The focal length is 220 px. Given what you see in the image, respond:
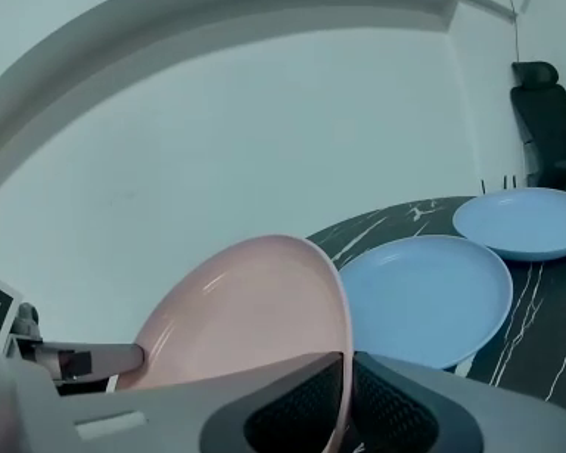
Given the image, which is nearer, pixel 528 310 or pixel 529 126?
pixel 528 310

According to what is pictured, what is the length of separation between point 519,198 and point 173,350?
0.597 meters

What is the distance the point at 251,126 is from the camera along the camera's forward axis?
0.598m

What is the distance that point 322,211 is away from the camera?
2.187 ft

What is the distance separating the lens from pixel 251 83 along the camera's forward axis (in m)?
0.579

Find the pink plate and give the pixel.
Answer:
(246, 310)

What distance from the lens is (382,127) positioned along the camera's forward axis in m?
0.663

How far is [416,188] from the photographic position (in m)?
0.719

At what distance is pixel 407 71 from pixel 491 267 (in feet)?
2.641

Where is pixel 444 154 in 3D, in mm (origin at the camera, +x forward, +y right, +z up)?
(724, 632, 315)

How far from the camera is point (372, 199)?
0.691m

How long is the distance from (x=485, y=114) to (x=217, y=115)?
107.4 centimetres

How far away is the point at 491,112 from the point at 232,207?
1154 millimetres

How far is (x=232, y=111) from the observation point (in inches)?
22.99

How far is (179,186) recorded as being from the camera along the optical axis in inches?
23.10

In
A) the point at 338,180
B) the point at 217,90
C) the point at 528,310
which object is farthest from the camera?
the point at 338,180

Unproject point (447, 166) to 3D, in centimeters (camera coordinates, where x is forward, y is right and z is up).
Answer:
(73.5, 65.6, 27.0)

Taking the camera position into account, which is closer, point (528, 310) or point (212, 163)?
point (528, 310)
